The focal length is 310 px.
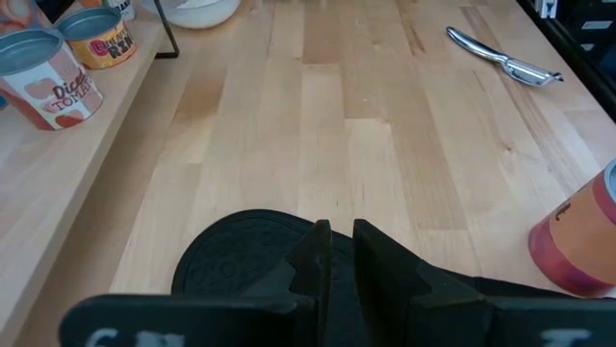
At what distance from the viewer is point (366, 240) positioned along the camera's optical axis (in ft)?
0.285

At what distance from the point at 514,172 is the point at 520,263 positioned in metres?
0.092

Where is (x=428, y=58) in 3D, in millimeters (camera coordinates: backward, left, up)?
(-395, -150, 151)

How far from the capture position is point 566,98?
344 millimetres

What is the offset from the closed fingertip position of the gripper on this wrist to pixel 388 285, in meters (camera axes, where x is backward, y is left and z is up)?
(0.040, -0.007, -0.005)

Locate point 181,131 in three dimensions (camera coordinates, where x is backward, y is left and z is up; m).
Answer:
(-0.328, 0.137, 0.048)

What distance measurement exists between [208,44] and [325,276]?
0.434 metres

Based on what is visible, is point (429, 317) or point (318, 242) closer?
point (429, 317)

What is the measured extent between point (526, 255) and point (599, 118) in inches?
8.00

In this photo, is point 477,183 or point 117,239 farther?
point 477,183

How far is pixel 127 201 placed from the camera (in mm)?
278

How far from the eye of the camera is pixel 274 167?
11.70 inches

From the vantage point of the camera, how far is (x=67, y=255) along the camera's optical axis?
9.77 inches

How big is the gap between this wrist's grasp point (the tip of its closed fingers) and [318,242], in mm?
26

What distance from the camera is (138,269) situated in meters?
0.241

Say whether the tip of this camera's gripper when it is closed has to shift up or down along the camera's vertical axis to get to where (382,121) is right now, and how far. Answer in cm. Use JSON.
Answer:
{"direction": "up", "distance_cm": 7.7}

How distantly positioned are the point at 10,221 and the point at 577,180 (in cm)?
45.9

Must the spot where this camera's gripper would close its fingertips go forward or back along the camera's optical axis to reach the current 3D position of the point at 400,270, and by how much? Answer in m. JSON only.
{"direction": "back", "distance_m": 0.041}

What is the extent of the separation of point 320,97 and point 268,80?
7.1cm

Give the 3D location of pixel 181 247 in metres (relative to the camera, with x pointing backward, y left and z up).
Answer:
(-0.251, 0.105, -0.057)

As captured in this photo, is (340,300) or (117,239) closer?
(340,300)

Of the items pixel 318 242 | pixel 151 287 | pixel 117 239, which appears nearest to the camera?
pixel 318 242

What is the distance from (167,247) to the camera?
0.251 metres

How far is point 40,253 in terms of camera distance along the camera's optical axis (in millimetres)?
202

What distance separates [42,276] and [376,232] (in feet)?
0.742

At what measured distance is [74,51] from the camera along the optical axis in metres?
0.302

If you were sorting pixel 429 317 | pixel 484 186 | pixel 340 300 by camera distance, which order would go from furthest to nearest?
pixel 484 186, pixel 340 300, pixel 429 317
